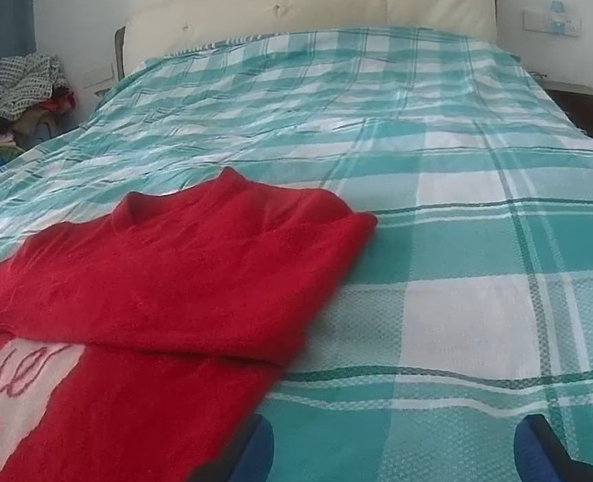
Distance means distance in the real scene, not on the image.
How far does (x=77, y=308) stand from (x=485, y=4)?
1.610 meters

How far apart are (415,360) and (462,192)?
0.190m

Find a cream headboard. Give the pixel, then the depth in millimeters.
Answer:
(310, 1), 1462 millimeters

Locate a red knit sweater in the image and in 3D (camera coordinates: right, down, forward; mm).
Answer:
(164, 278), at (-93, 23, 289)

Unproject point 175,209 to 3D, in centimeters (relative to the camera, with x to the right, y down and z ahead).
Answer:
(-12.3, -3.4, 41.8)

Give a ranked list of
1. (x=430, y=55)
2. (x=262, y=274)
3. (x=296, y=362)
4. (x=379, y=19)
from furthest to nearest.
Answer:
(x=379, y=19), (x=430, y=55), (x=262, y=274), (x=296, y=362)

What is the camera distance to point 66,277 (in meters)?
0.336

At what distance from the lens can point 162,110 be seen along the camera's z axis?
1322mm

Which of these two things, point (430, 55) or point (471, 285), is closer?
point (471, 285)

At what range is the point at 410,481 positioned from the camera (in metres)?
0.136

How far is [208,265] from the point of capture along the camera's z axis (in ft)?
0.970

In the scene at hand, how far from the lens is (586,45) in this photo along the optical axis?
4.444 feet

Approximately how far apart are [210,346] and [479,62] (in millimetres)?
1255

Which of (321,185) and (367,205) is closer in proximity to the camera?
(367,205)

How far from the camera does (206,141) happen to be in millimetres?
796

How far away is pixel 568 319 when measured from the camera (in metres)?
0.190

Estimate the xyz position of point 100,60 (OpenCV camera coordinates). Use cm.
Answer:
(-109.4, -99.3, 199.0)

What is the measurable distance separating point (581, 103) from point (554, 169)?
3.880ft

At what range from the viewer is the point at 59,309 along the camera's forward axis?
292 millimetres
